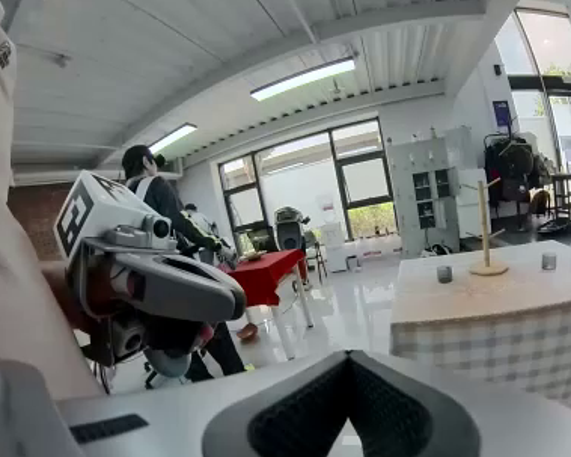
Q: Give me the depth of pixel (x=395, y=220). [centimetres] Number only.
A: 380
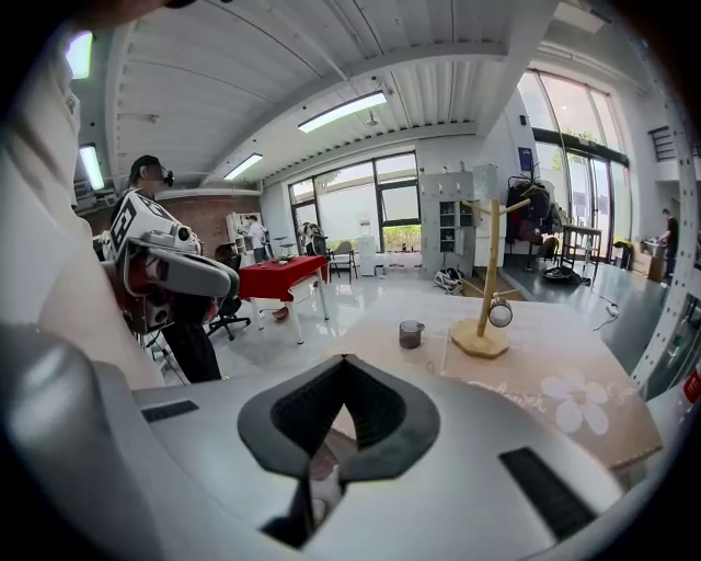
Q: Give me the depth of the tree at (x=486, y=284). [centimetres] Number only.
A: 31
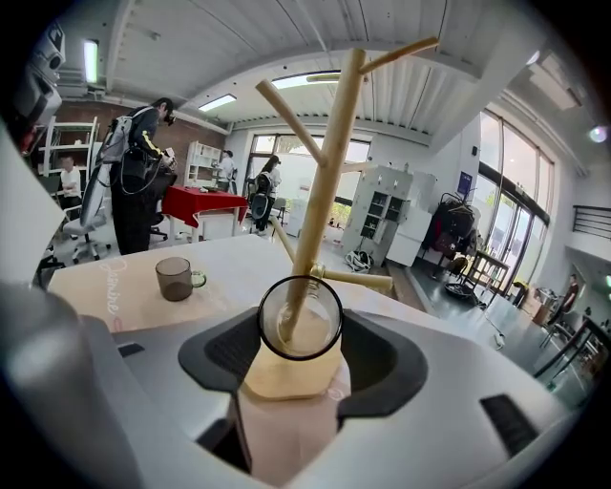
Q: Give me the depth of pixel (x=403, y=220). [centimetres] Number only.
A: 213
